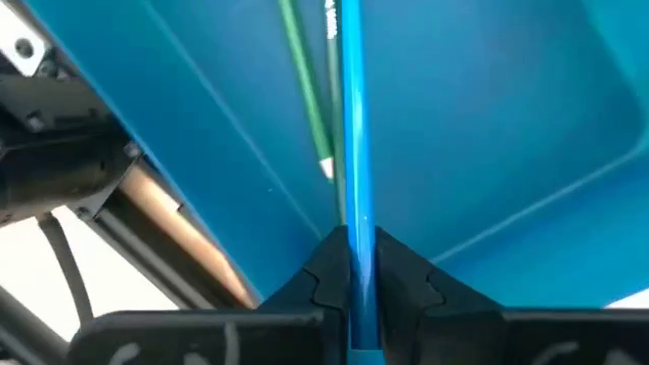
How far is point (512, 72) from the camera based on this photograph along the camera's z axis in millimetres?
155

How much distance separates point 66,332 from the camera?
0.825ft

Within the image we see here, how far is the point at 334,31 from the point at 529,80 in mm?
96

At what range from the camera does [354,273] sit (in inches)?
3.26

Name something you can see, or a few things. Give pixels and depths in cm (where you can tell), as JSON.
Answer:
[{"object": "green pencil", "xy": [307, 89], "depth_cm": 17.0}, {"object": "long blue stick", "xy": [351, 121]}]

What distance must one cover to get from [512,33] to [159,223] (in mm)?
216

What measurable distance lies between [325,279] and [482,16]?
0.147 metres

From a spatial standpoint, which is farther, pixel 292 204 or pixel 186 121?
pixel 292 204

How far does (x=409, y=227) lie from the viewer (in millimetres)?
184

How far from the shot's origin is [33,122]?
125 millimetres

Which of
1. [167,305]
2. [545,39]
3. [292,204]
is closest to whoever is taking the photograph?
[545,39]

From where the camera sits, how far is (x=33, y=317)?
0.256 m

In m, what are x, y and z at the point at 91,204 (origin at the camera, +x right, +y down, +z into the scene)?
(-0.130, 0.013, 0.184)

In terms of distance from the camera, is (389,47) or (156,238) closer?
(389,47)

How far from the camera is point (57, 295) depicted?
9.52 inches

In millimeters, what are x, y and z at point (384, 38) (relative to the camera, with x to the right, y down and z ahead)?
(29, -70, 160)

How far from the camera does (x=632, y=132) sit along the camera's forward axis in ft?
0.502

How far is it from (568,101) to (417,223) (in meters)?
0.093
